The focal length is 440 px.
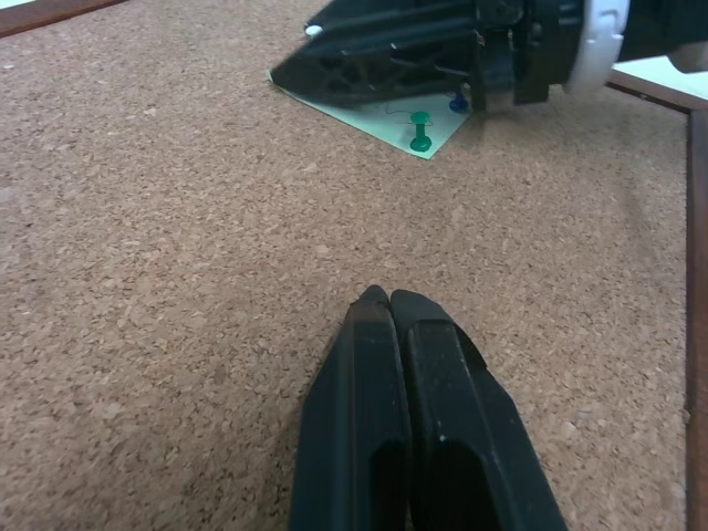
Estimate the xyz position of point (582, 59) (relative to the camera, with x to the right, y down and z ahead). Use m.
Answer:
(0.076, -0.070, 0.143)

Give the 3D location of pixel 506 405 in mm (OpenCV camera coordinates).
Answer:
(23, 21, 67)

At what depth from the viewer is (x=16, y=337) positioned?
0.298ft

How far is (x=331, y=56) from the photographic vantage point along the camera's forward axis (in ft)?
0.494

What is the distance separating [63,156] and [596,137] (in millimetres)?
196

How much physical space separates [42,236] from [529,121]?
0.176 meters

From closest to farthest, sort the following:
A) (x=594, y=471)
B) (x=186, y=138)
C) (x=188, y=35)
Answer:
(x=594, y=471), (x=186, y=138), (x=188, y=35)

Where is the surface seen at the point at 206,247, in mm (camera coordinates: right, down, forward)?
(-38, -6, 113)

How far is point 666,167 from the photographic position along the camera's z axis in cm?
17.2

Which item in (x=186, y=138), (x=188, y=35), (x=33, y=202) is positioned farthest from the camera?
(x=188, y=35)

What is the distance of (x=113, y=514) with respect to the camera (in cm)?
7.3

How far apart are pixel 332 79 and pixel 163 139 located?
6.3 centimetres

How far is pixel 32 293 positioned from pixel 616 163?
0.196 metres

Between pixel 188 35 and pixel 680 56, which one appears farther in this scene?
pixel 188 35

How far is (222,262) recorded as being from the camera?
11.1 centimetres

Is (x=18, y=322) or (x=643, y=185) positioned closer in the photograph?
(x=18, y=322)

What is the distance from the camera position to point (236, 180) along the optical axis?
13.2 cm

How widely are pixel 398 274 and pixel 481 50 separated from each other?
0.087m

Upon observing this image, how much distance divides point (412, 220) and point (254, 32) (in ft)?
0.440

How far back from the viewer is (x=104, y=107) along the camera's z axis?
14.7 centimetres

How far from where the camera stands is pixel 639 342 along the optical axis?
0.113 meters

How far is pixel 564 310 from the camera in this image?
0.382 ft
